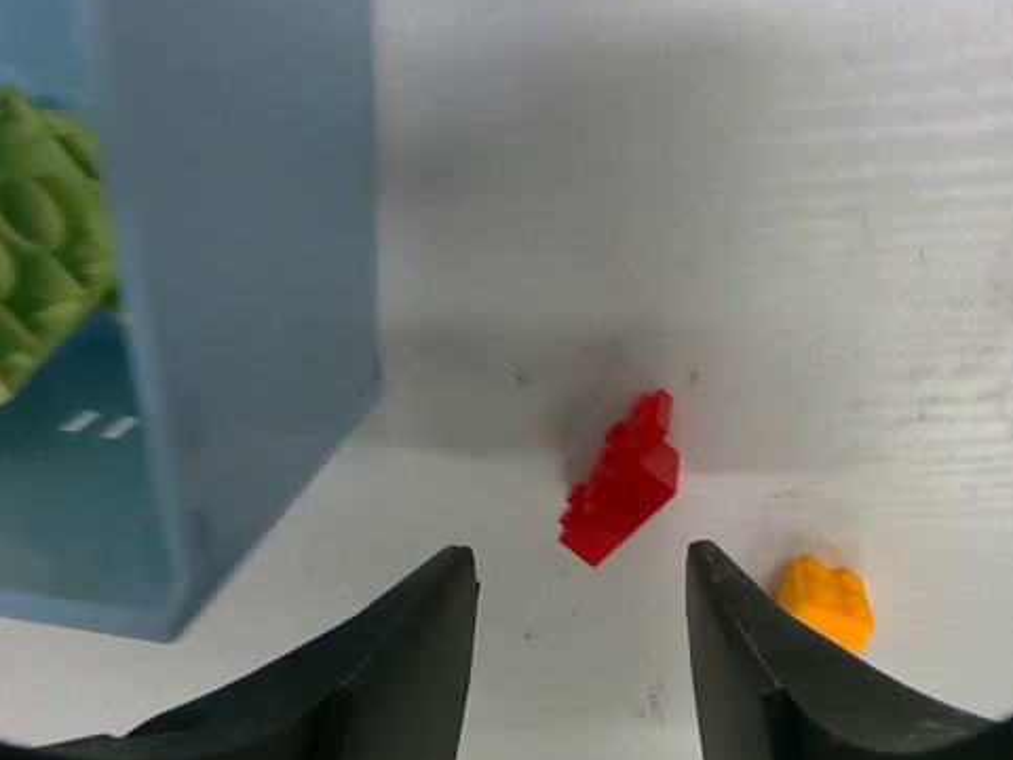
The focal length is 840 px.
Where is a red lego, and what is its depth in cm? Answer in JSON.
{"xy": [636, 473], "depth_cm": 15.5}
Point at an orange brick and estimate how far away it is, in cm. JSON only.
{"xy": [828, 600], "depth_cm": 16.8}
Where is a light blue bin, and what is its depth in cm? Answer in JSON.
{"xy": [214, 58], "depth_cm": 9.1}
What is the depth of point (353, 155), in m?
0.135
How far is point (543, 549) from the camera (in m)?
0.181
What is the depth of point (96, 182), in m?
0.139
